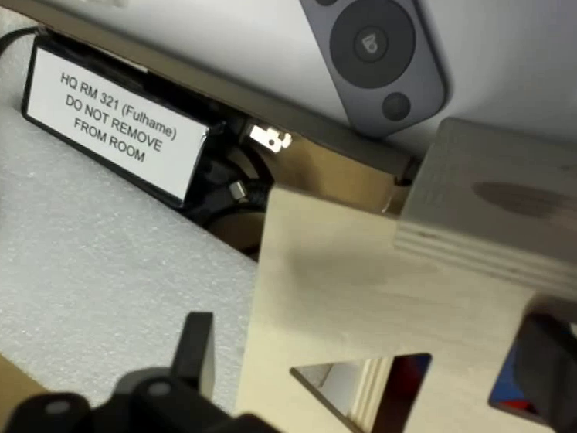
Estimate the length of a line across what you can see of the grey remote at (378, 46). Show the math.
Physical size ≈ 4.6 cm
Opposite edges: (328, 67), (425, 27)
Apparent size = sqrt((425 - 328)^2 + (67 - 27)^2) = 105 px
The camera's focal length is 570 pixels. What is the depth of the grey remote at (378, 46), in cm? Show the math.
Depth = focal length * physical size / apparent size = 570 * 4.6 / 105 = 25.0 cm
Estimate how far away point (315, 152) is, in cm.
29.2
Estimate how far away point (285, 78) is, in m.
0.288
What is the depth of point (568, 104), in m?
0.248
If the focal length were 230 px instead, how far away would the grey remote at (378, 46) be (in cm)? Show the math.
Depth = focal length * physical size / apparent size = 230 * 4.6 / 105 = 10.1 cm
